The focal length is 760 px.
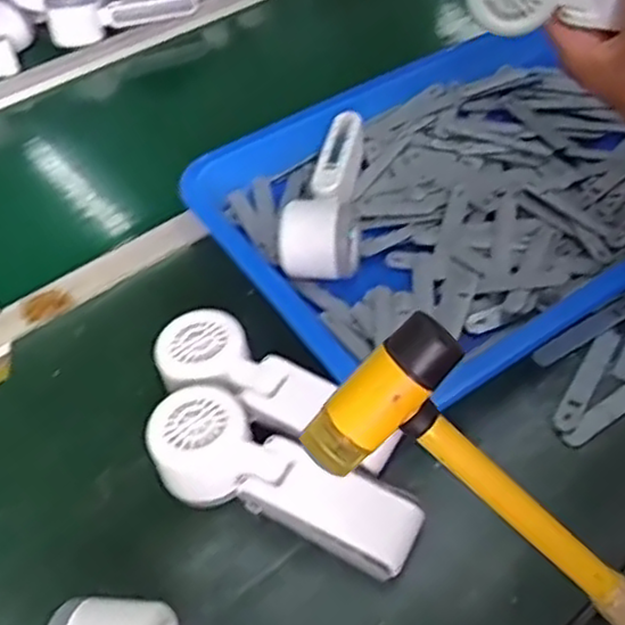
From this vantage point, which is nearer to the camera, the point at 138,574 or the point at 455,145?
the point at 138,574

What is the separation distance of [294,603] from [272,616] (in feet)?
0.044

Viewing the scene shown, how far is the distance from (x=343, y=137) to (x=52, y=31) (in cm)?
45.3

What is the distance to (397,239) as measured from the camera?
23.67 inches

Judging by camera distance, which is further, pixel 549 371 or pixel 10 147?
pixel 10 147

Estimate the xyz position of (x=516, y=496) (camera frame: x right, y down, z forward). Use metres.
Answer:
(0.075, 0.068, 0.277)

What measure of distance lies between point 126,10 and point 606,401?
28.22 inches

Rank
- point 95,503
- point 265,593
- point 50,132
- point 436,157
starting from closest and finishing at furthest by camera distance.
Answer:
1. point 265,593
2. point 95,503
3. point 436,157
4. point 50,132

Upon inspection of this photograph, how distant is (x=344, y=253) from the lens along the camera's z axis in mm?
558

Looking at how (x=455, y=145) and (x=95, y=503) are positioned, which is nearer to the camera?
(x=95, y=503)

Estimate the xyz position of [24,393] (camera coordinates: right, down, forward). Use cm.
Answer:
(-20.4, 5.7, 55.7)

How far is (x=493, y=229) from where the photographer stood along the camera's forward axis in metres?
0.592

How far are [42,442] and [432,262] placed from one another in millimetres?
304

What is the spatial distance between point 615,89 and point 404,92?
26.3 centimetres

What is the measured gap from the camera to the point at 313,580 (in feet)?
1.430

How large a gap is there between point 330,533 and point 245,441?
7.5cm

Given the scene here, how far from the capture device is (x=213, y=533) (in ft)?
1.514

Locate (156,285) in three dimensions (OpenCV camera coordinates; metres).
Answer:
(-0.120, -0.021, 0.602)

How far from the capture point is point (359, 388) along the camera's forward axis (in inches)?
10.36

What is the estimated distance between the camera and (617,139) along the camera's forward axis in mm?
654

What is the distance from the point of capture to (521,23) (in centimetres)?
47.3

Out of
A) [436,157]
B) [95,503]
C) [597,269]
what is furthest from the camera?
[436,157]

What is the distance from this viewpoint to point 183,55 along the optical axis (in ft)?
3.231
